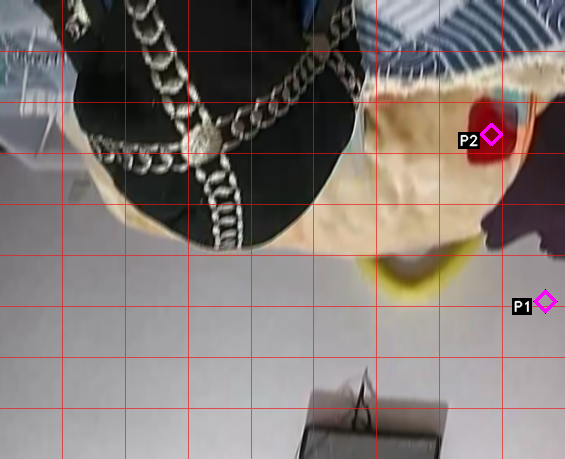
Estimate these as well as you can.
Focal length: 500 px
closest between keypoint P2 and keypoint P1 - Keypoint P2
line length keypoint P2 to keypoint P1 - 3.4 ft
